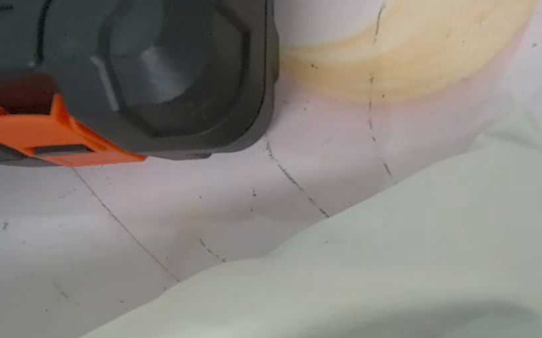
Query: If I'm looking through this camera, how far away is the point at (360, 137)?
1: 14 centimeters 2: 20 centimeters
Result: 2
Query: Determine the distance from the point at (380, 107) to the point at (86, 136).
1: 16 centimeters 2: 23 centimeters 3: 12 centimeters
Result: 3
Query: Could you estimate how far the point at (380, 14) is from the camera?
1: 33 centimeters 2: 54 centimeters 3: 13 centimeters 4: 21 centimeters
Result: 4
